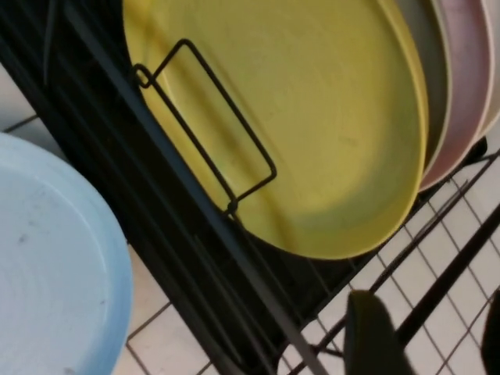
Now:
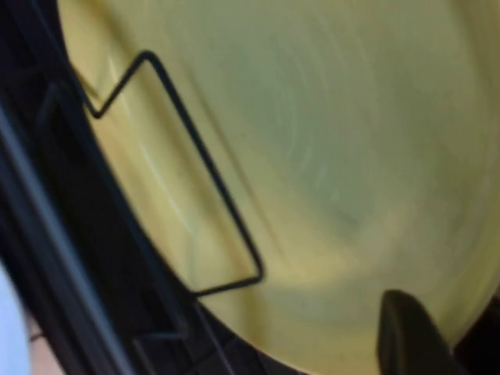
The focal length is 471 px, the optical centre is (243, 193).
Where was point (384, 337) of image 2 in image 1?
on the gripper
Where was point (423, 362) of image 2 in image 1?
on the gripper
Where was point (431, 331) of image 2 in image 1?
on the gripper
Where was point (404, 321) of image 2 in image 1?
on the gripper
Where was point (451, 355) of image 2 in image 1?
on the gripper
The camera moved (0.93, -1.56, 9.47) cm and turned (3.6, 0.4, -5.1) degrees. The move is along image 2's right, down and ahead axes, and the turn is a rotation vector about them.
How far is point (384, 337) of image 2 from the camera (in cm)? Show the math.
Same point in image 1: it moves with the camera, so can't triangulate
Depth ≈ 10.4 cm
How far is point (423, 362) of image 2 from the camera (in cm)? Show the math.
Same point in image 1: it moves with the camera, so can't triangulate
Depth ≈ 8.2 cm
